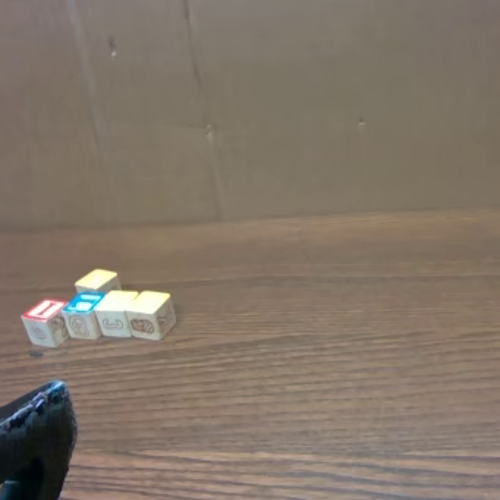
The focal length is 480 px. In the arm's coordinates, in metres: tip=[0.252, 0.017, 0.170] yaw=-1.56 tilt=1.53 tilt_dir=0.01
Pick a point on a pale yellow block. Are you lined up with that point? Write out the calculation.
Pale yellow block: at (110, 308)
Spot straight below the gripper: below the image
Offset right in the image ≈ -0.183 m
Offset up in the image ≈ 0.276 m
Image right, in the arm's axes = (cos(yaw), sin(yaw)) = (cos(-1.56), sin(-1.56)) = (0.011, -1.000)
Image up, in the arm's axes = (-sin(yaw), cos(yaw)) = (1.000, 0.011)
Move = offset right × image right + offset up × image up = -0.183 × (0.011, -1.000) + 0.276 × (1.000, 0.011) = (0.274, 0.186) m
New position = tip + move = (0.252, 0.017) + (0.274, 0.186) = (0.526, 0.203) m
Length of the move = √(0.274² + 0.186²) = 0.331 m
Lined up (within 0.02 m)? 0.331 ≥ 0.02, so no
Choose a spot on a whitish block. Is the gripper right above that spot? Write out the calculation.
Whitish block: at (43, 318)
Spot straight below the gripper: below the image
Offset right in the image ≈ -0.240 m
Offset up in the image ≈ 0.267 m
Image right, in the arm's axes = (cos(yaw), sin(yaw)) = (cos(-1.56), sin(-1.56)) = (0.011, -1.000)
Image up, in the arm's axes = (-sin(yaw), cos(yaw)) = (1.000, 0.011)
Move = offset right × image right + offset up × image up = -0.240 × (0.011, -1.000) + 0.267 × (1.000, 0.011) = (0.264, 0.243) m
New position = tip + move = (0.252, 0.017) + (0.264, 0.243) = (0.516, 0.260) m
Length of the move = √(0.264² + 0.243²) = 0.359 m
Lined up (within 0.02 m)? 0.359 ≥ 0.02, so no
